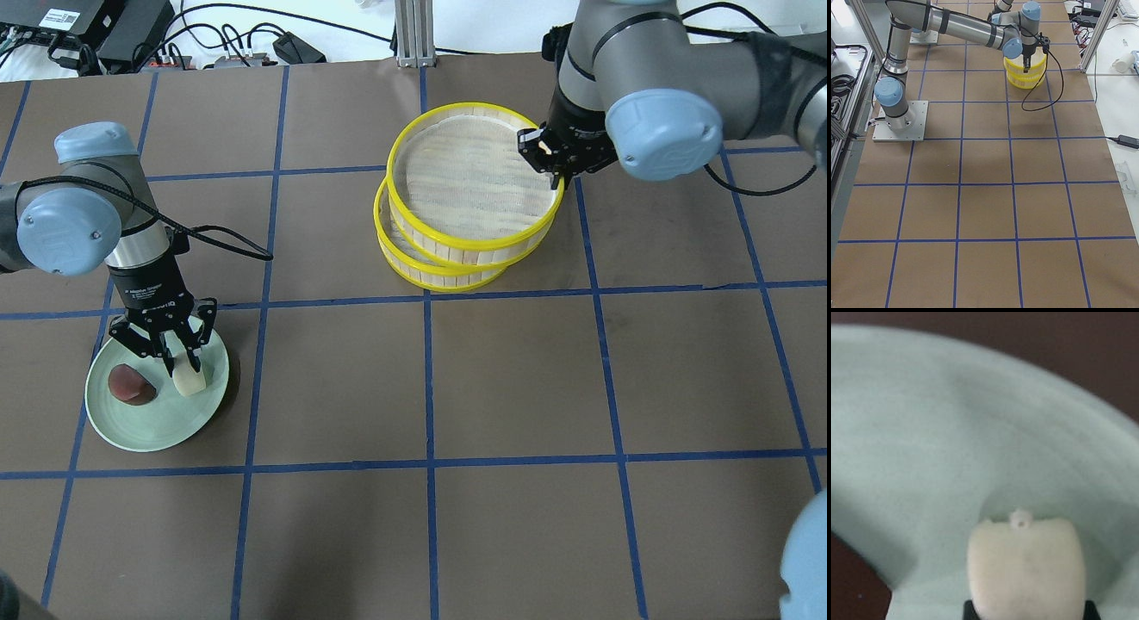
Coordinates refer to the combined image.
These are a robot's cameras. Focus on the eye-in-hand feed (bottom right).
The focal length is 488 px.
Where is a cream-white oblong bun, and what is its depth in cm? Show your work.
Location: (1024, 570)
Endpoints: (975, 606), (1083, 606)
Apparent size = 1083 − 975 = 108 px
Actual size ≈ 3.1 cm
Distance = focal length × actual size ÷ apparent size = 488 × 3.1 ÷ 108 = 14.0 cm
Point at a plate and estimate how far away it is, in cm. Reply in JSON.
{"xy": [914, 412], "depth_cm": 13.3}
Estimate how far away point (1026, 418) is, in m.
0.130
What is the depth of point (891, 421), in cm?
13.6
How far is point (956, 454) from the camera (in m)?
0.142
